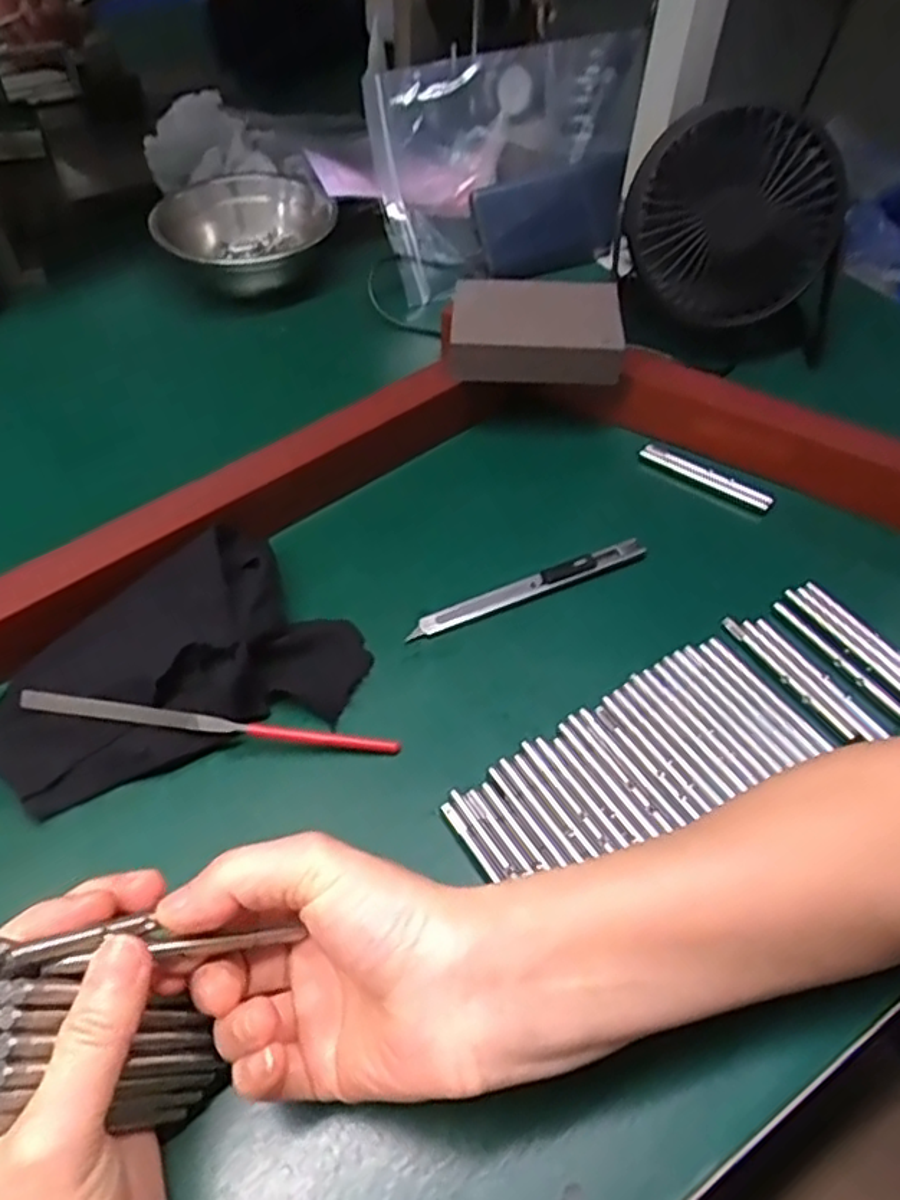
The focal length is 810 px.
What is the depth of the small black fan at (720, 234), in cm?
50.1
